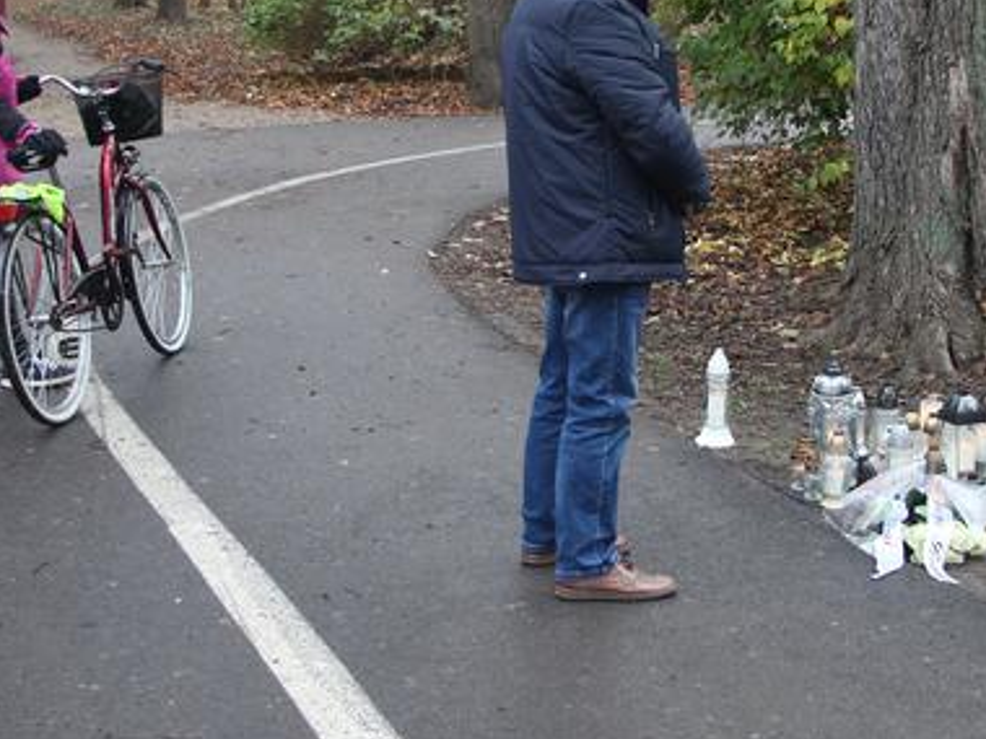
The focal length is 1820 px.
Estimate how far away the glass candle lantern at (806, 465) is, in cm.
670.3
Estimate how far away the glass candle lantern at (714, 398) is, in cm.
708.6
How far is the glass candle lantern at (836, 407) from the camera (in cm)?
649.2
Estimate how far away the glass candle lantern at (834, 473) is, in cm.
632.0
